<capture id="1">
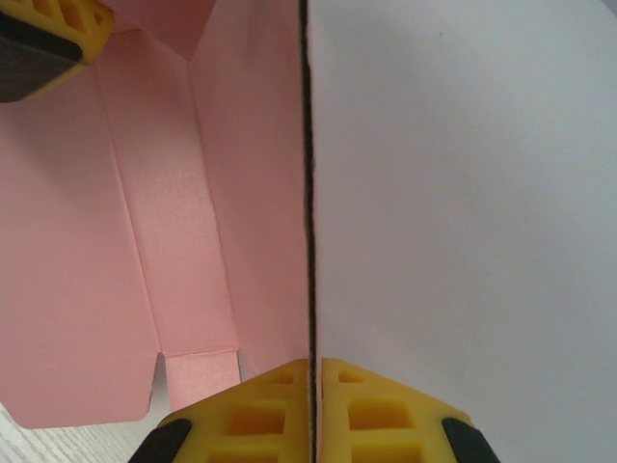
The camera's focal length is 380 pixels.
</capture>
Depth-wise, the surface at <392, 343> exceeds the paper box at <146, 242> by 52 mm.
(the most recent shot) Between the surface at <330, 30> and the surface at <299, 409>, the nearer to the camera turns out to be the surface at <299, 409>.
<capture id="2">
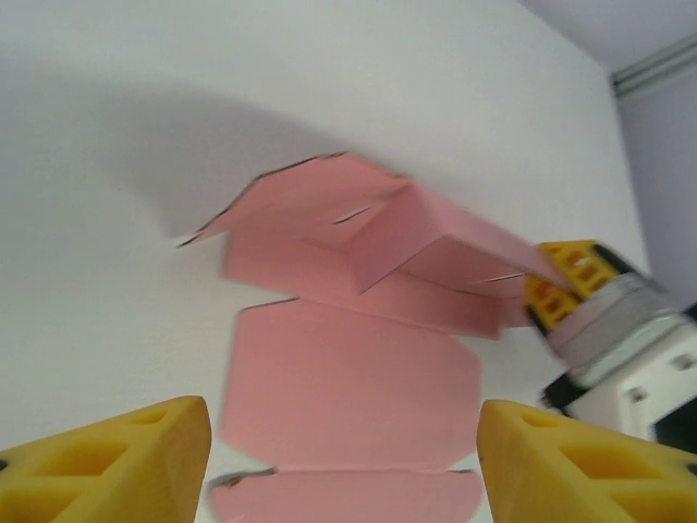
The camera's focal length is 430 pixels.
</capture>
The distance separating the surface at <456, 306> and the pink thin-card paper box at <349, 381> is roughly 123 mm.
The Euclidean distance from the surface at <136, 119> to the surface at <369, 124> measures 174 mm.
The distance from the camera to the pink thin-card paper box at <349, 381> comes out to 279 mm.
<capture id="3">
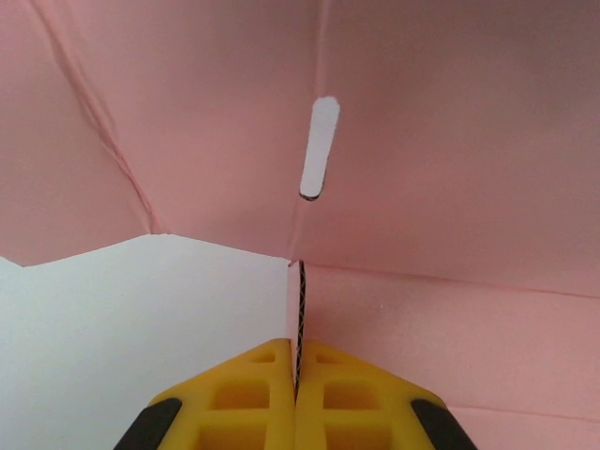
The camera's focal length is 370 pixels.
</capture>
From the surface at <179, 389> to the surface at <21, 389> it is 246 mm.
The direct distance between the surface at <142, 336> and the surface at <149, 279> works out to 35 mm.
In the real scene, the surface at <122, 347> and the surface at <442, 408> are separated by 216 mm, point to point.
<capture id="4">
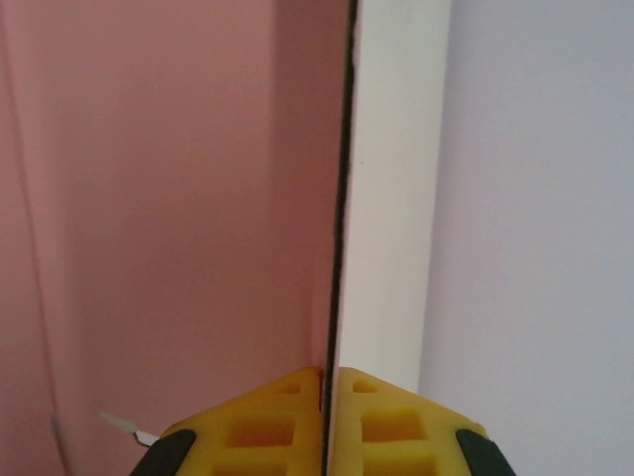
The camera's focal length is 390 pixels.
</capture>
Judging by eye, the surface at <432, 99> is 372 mm from the camera.
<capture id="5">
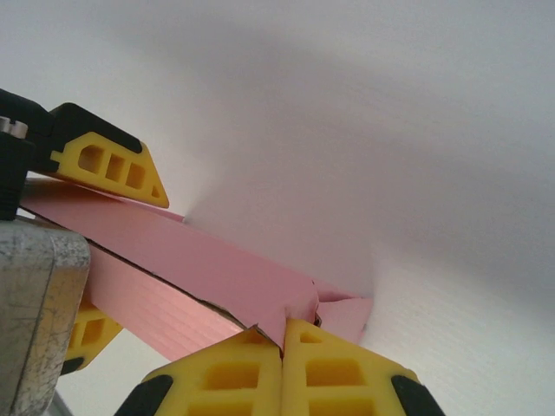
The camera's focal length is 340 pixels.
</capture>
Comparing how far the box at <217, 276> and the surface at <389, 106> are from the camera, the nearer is the box at <217, 276>.
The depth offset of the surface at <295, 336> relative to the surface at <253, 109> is -174 mm.
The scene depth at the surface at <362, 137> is 214 mm.
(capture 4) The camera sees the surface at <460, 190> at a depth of 451 mm.
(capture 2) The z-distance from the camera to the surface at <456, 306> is 352 mm.
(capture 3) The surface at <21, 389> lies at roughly 238 mm from the camera.
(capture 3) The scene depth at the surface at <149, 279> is 236 mm.
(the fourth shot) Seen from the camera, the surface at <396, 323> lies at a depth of 378 mm.
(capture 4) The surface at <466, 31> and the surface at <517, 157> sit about 147 mm from each other.
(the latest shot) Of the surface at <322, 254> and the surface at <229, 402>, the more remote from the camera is the surface at <322, 254>.
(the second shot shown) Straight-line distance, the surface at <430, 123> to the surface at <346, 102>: 95 mm.
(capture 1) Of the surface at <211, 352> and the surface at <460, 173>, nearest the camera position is the surface at <211, 352>.
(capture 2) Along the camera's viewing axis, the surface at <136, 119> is 233 mm out.
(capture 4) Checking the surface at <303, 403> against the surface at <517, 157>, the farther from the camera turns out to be the surface at <517, 157>.
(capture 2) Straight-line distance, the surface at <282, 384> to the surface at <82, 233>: 133 mm.
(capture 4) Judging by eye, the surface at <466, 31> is 414 mm from the camera.
